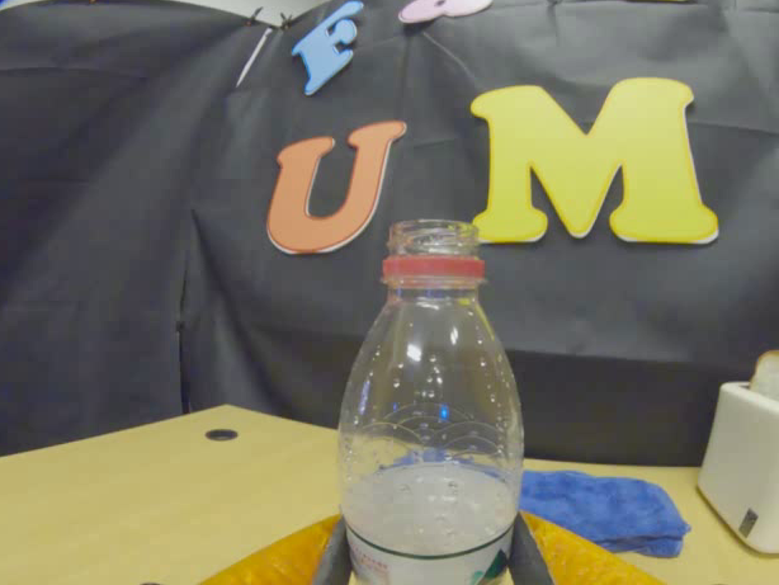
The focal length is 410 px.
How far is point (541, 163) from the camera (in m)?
0.511
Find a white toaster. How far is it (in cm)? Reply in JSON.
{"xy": [764, 437], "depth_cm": 28.7}
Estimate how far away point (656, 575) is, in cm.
26.7
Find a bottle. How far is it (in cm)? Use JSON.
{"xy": [430, 430], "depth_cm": 10.5}
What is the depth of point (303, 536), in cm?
11.7
